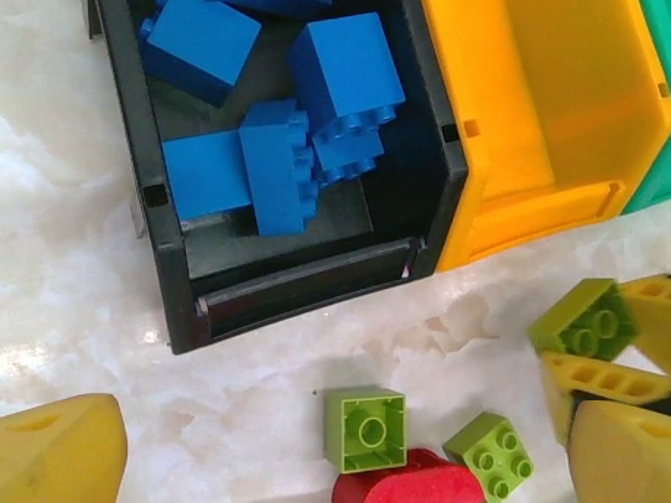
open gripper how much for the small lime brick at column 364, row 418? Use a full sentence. The small lime brick at column 364, row 418 has a width of 3.6 centimeters.
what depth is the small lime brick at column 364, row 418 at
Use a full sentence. In camera coordinates, the small lime brick at column 364, row 418 has a depth of 25.5 centimeters.
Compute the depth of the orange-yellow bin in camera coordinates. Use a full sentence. The z-distance from the camera to the orange-yellow bin is 31.7 centimeters.
